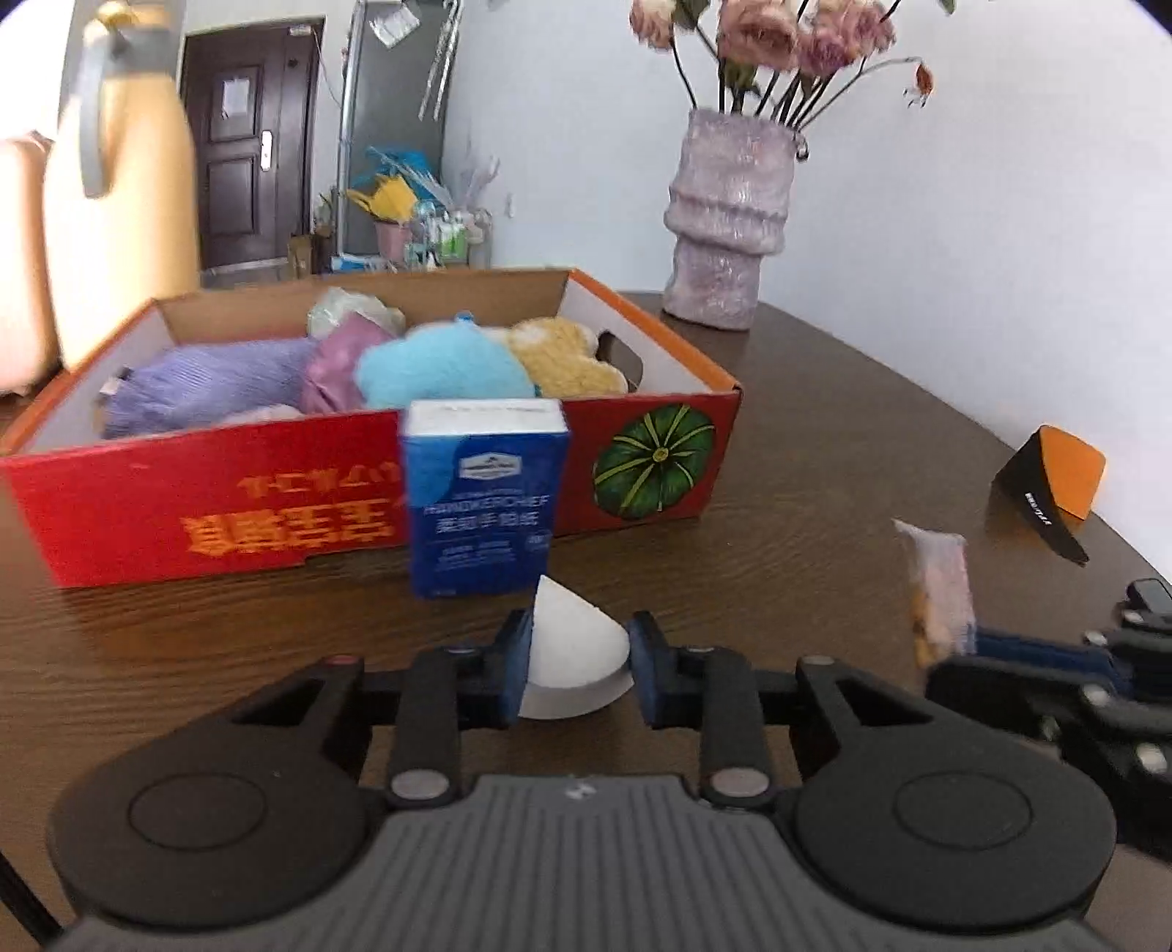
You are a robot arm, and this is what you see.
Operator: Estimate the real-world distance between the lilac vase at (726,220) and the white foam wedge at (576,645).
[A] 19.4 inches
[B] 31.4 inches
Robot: [A] 19.4 inches
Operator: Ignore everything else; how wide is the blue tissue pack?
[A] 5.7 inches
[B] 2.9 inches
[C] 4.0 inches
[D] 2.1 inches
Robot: [D] 2.1 inches
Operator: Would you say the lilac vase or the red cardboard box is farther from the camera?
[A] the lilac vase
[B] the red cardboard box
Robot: [A] the lilac vase
